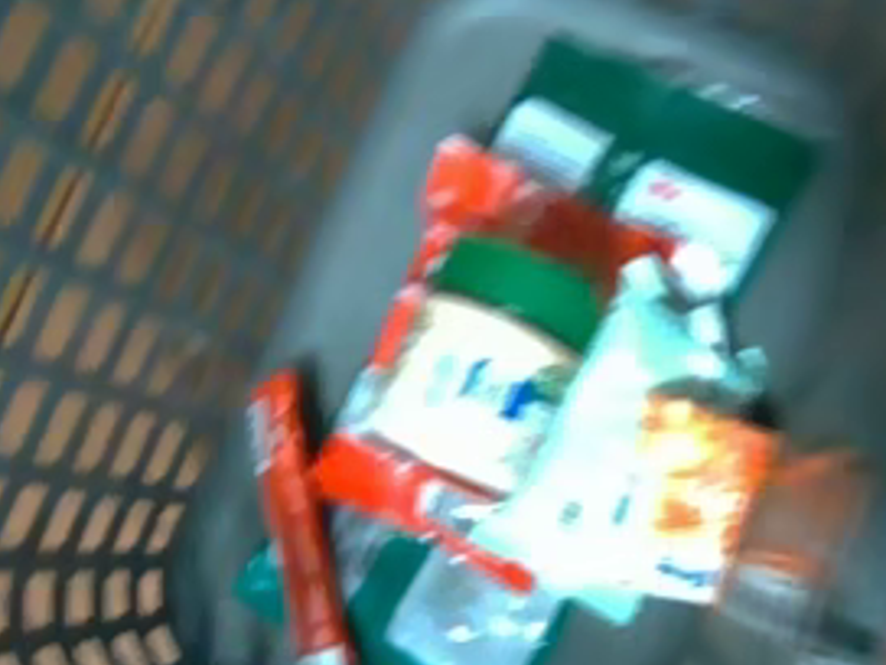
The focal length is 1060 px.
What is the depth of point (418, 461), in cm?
42.0
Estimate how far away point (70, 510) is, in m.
0.409
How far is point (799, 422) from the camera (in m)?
0.421
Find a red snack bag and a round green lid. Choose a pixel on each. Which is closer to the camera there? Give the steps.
Red snack bag: at (324, 650), depth ≈ 45.9 cm
Round green lid: at (500, 275), depth ≈ 41.1 cm
Compare the depths: 41.1 < 45.9
Closer to the camera: round green lid
